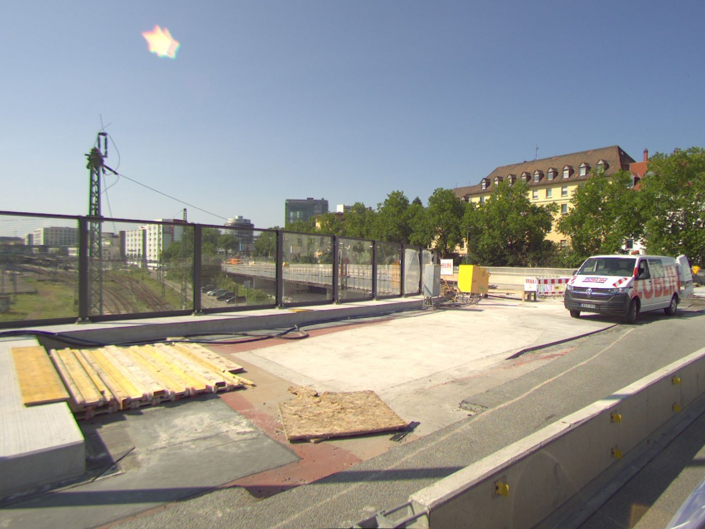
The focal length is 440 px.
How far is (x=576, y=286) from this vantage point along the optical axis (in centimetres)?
1292

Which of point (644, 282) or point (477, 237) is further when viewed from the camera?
point (477, 237)

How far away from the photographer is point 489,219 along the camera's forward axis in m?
73.2

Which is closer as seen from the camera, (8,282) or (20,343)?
(20,343)

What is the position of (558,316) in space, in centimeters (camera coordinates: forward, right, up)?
(1315, 631, -153)

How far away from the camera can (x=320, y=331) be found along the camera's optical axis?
9147 millimetres

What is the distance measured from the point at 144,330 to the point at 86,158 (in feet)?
43.3

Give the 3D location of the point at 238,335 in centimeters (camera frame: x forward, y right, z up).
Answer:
(848, -218, -130)

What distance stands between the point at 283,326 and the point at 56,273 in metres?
4.21

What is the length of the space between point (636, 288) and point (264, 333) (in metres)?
10.3

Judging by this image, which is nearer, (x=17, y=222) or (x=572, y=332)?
(x=17, y=222)

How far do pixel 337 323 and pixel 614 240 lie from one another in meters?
58.5

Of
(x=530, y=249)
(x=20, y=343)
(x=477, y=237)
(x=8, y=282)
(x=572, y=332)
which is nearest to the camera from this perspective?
(x=20, y=343)

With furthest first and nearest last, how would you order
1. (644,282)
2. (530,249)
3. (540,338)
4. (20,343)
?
1. (530,249)
2. (644,282)
3. (540,338)
4. (20,343)

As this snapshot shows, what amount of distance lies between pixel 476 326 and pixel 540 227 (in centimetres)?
6738

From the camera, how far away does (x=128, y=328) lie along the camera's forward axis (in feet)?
25.3

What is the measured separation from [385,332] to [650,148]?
8823 cm

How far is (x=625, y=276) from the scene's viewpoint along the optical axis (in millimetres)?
12355

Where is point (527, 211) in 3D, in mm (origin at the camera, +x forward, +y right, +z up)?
(78647, 31989, 9306)

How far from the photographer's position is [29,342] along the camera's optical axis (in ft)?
20.6

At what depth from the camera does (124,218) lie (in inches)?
327

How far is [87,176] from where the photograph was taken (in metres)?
17.5

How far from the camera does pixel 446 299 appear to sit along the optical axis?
1757 centimetres
